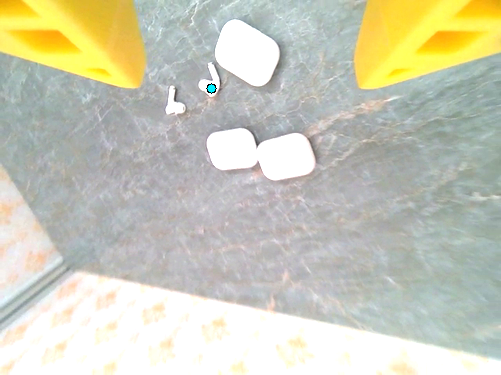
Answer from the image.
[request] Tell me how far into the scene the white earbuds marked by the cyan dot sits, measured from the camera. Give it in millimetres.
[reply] 319mm.
